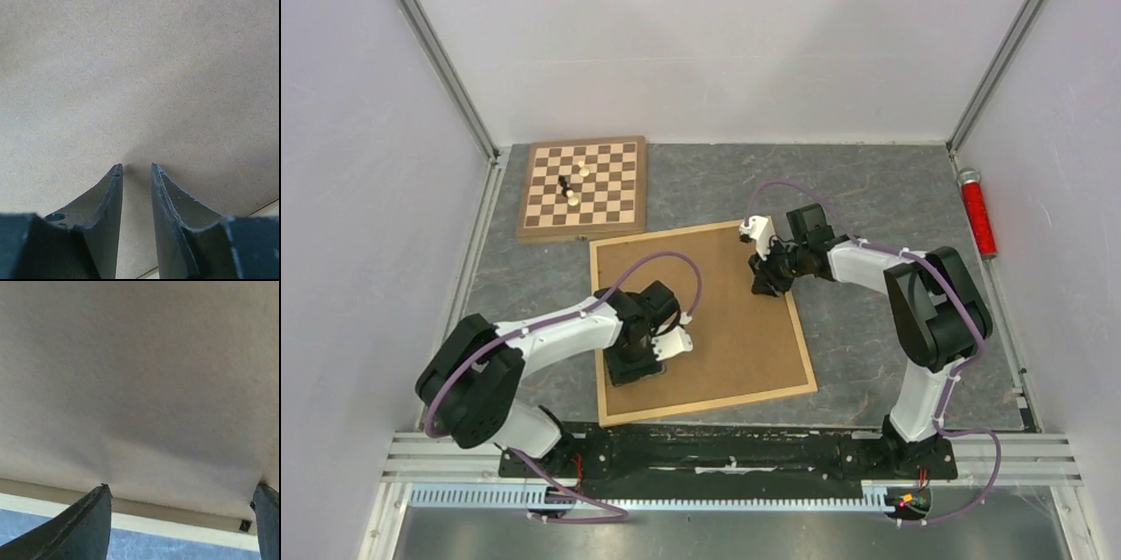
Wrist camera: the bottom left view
Q1. What's the range from the camera to the board @ (x=179, y=344)?
A1. approximately 10.0 centimetres

Q2. Which would the camera see as farther away: point (x=65, y=305) or point (x=185, y=474)?
A2. point (x=185, y=474)

Q3. Find the depth of point (x=14, y=296).
A3. approximately 10.1 centimetres

Q4. So how far away from us is point (x=226, y=337) in this picture?
A4. approximately 9.5 centimetres

Q5. Can you tell if point (x=11, y=372) is more than 20 centimetres away from the camera? Answer yes or no.
A5. no

Q6. So how far is point (x=14, y=296) from point (x=86, y=509)?
A6. approximately 6.0 centimetres

